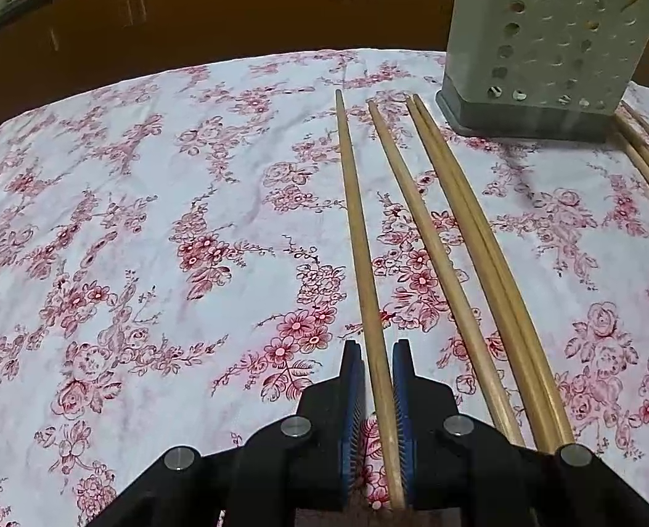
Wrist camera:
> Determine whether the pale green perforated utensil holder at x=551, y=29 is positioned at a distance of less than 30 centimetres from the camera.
yes
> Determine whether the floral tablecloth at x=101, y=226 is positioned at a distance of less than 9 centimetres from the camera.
no
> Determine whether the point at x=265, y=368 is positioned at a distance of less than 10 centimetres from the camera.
no
